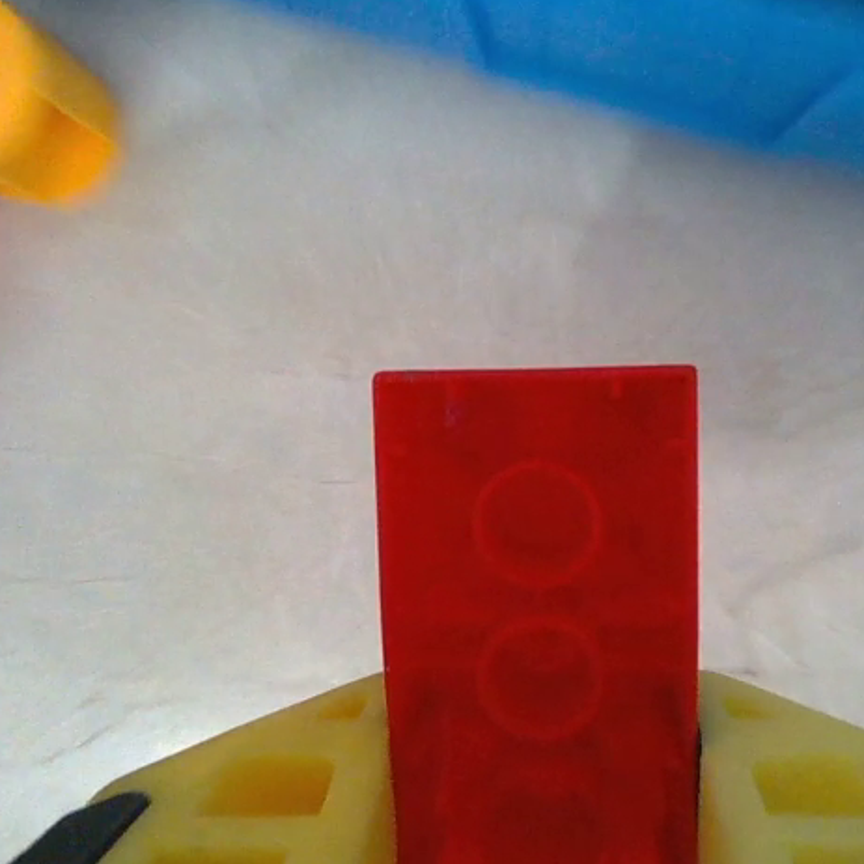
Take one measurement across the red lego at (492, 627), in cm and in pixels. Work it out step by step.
Actual size ≈ 2.9 cm
Endpoints: (382, 630), (696, 624)
Size in the image = √((696 - 382)² + (630 - 624)²) = 314 px
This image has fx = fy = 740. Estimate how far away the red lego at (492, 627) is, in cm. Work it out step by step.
Distance = focal length × actual size / size in the image = 740 × 2.9 / 314 = 6.8 cm
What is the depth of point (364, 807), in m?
0.061
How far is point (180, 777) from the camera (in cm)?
6.6
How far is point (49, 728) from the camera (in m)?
0.191
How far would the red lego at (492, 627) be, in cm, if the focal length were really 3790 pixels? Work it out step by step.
Distance = focal length × actual size / size in the image = 3790 × 2.9 / 314 = 35.0 cm
